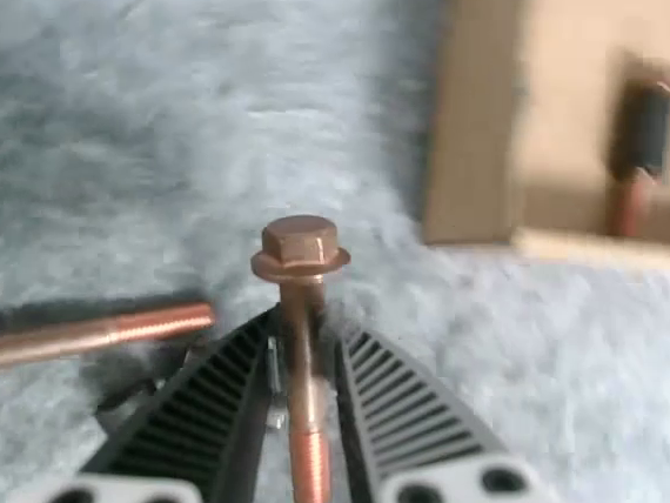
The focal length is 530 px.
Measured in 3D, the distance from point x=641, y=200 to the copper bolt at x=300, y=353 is 0.183 meters.
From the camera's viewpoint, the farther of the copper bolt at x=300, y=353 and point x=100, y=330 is point x=100, y=330.
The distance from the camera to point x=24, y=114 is 0.151 meters.
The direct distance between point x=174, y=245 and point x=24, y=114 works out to 0.056 meters.
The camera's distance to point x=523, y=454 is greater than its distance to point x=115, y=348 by 0.048 meters.
